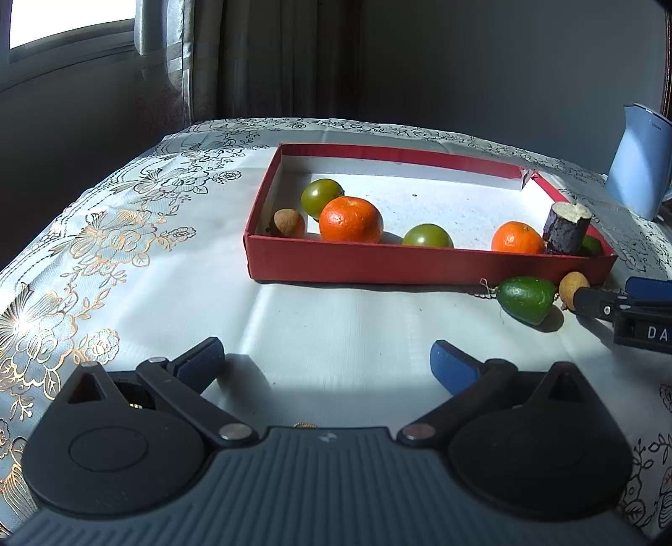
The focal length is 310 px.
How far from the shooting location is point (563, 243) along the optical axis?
0.583ft

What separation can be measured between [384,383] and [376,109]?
4.231ft

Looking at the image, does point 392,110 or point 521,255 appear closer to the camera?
point 521,255

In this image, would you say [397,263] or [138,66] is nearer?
[397,263]

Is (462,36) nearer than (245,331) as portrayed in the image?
No

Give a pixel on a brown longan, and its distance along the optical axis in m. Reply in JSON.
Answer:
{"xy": [571, 285], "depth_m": 0.178}

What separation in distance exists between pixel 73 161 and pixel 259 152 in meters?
0.504

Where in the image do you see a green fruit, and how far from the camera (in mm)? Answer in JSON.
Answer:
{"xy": [526, 299], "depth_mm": 166}

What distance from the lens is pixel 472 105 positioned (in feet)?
3.432

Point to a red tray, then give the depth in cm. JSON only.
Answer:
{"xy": [421, 261], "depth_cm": 18.1}

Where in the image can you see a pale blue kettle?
(640, 160)

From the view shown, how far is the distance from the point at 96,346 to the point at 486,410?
19.0cm

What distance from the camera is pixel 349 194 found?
293 mm

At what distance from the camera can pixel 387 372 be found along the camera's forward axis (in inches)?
5.78

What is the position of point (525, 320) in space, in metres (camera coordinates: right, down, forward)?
(0.127, 0.034, 0.170)

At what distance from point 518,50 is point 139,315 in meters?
1.406

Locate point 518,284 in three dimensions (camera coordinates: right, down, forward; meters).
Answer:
(0.120, 0.011, 0.172)

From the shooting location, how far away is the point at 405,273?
187 mm

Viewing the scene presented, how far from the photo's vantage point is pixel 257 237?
0.570 feet

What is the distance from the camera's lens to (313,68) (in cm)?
83.5

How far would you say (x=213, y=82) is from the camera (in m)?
0.578
